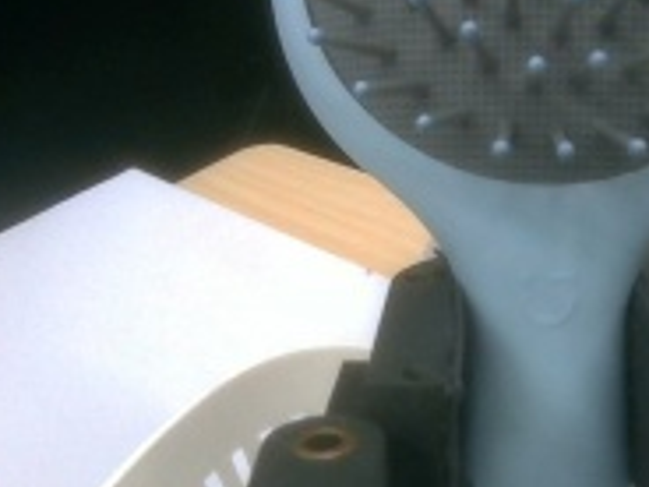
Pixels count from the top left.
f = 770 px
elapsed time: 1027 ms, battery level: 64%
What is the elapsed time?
The elapsed time is 1027 ms.
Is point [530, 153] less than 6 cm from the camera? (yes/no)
No
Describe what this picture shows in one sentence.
A light blue hairbrush is between dark gripper fingers, with a pale slotted container, a white surface and a piece of light wood behind it against a dark background.
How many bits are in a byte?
Eight bits
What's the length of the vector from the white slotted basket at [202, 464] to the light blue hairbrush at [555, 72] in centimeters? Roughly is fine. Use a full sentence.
In the real scene, the white slotted basket at [202, 464] and the light blue hairbrush at [555, 72] are separated by 13 cm, point to point.
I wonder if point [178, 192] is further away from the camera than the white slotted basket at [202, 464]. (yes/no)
Yes
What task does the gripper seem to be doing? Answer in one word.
Holding
